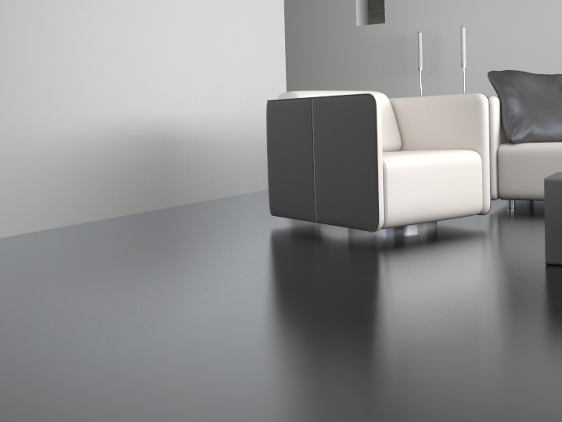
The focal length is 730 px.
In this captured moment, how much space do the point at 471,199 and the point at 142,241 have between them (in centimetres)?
158

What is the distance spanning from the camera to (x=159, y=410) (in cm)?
145

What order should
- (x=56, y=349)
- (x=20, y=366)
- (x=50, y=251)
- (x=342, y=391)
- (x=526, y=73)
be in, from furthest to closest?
(x=526, y=73), (x=50, y=251), (x=56, y=349), (x=20, y=366), (x=342, y=391)

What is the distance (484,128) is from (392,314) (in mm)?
1760

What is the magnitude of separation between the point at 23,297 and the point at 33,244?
1130 millimetres

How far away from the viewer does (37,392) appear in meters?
1.57

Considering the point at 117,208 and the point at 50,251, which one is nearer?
the point at 50,251

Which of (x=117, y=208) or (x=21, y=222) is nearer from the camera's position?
(x=21, y=222)

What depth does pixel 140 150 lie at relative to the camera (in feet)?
15.0

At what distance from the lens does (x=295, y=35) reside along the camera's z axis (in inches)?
296

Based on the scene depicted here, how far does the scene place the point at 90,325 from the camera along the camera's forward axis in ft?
6.77

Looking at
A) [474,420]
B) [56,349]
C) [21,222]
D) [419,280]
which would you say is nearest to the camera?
[474,420]

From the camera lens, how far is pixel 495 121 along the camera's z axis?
13.5 feet

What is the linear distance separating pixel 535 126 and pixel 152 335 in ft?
9.66

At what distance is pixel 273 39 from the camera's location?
5.83 meters

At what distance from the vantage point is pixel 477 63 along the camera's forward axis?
21.5ft

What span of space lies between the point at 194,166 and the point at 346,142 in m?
1.98

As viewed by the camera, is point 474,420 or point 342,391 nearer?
point 474,420

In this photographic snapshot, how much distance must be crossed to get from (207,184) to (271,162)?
1444 millimetres

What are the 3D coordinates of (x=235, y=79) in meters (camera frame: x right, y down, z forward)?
(-0.34, -0.98, 5.40)

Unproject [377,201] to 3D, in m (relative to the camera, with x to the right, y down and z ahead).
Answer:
(0.42, -0.04, 3.15)

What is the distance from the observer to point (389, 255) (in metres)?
2.90

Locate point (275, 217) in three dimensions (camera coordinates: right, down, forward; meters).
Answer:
(-0.03, 0.03, 4.18)
